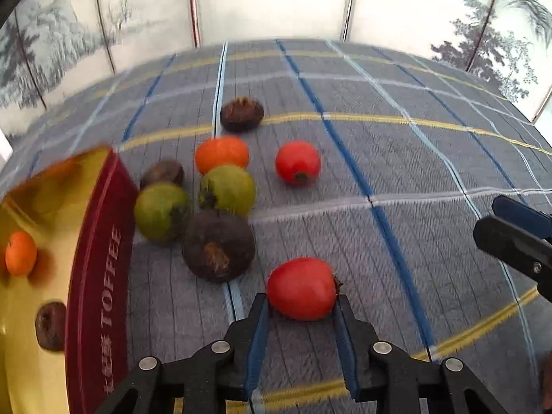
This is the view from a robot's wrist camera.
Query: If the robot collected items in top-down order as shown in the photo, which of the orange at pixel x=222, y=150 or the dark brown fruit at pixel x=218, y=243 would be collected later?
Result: the dark brown fruit
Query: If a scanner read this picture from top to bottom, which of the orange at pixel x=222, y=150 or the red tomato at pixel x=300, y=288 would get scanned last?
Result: the red tomato
